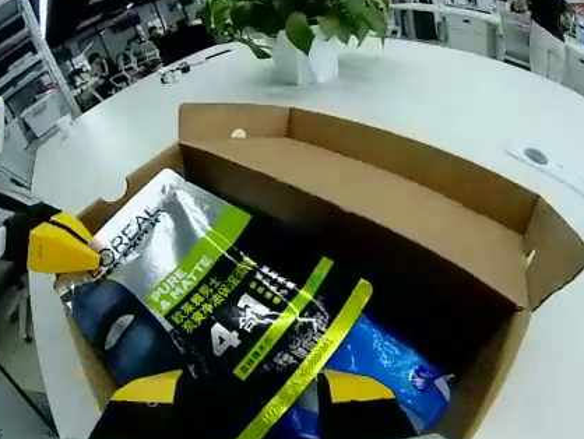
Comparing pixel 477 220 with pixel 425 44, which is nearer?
pixel 477 220

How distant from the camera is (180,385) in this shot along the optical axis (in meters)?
0.087

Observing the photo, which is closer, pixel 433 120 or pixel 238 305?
pixel 238 305

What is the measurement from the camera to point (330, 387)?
0.087 m

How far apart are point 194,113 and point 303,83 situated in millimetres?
382

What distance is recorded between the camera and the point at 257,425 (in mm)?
100

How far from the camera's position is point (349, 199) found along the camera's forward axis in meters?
0.169

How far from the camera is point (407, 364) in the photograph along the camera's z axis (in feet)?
0.449

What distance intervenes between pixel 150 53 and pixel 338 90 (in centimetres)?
571.1

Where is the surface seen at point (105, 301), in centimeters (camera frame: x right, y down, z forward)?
(-10.5, 4.5, 13.8)

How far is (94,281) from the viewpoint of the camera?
0.478ft

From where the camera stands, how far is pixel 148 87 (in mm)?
1022

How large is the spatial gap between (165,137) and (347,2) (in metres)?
0.425

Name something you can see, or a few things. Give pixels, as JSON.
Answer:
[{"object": "brown cardboard box", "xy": [418, 202]}]

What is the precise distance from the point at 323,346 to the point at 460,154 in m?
0.309

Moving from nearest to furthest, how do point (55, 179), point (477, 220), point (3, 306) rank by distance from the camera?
point (477, 220), point (55, 179), point (3, 306)

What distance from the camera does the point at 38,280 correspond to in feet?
0.964

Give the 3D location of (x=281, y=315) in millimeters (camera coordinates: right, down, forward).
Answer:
(-4, 45, 133)
